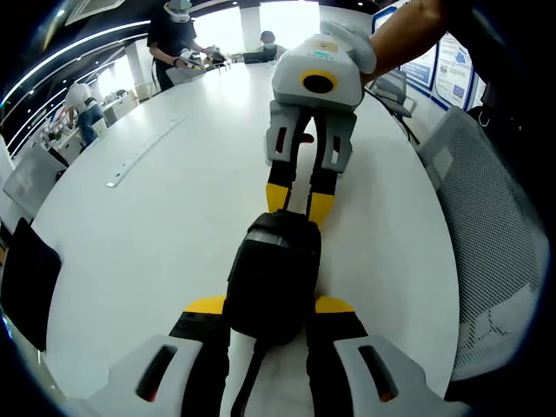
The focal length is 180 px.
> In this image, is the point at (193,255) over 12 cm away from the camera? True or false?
True.
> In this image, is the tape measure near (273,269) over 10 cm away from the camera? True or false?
False.
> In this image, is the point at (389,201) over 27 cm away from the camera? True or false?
False.
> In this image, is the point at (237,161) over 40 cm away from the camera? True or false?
False.
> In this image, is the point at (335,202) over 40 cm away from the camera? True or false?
False.
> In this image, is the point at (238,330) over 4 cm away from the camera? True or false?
True.
